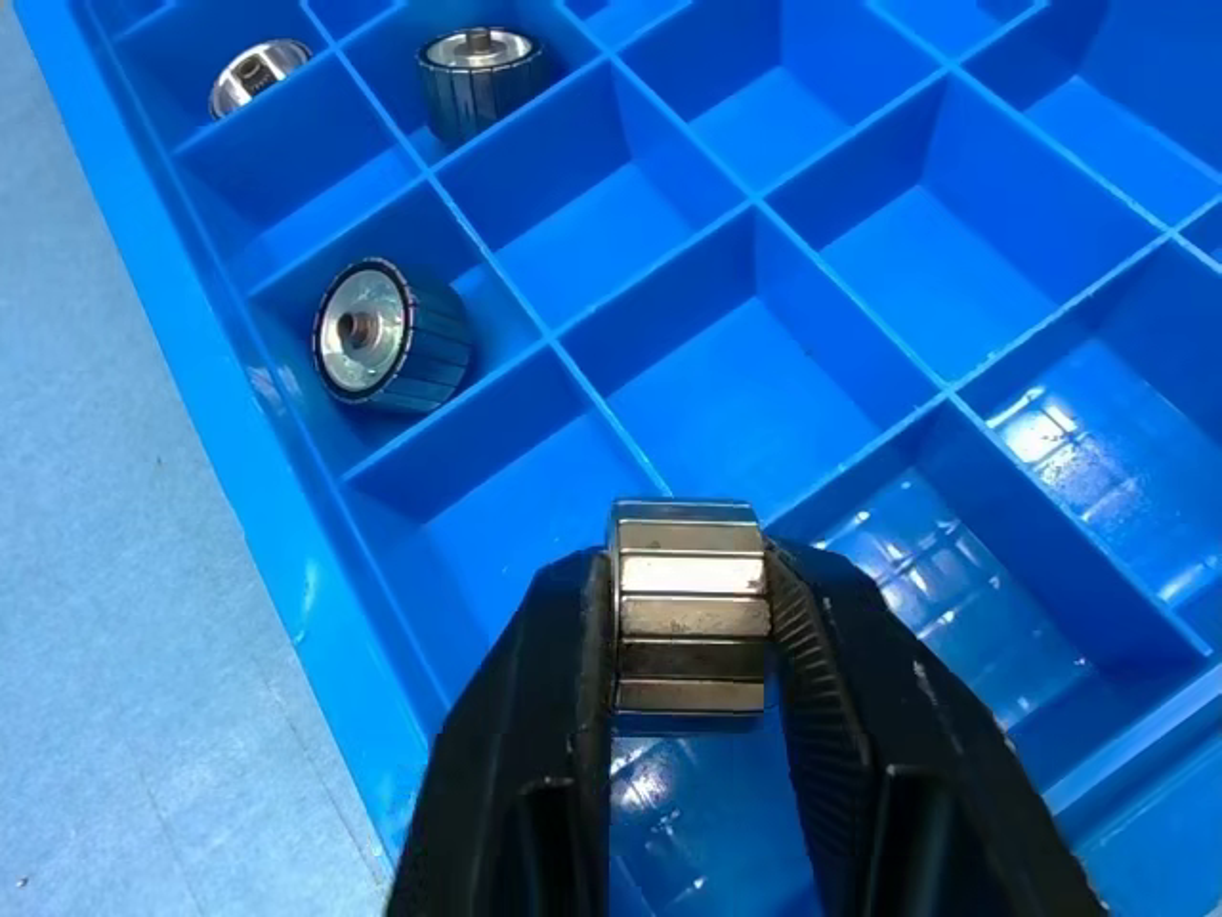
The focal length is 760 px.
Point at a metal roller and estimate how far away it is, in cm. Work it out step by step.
Pixel: (392, 339)
Edges: (317, 313), (464, 369)
Size in the image = sqrt((464 - 317)**2 + (369 - 313)**2) = 157 px
Real size ~ 3.5 cm
Distance from the camera = focal length * real size / size in the image = 760 * 3.5 / 157 = 16.9 cm
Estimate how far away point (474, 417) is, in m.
0.15
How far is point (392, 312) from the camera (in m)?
0.16
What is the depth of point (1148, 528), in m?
0.14
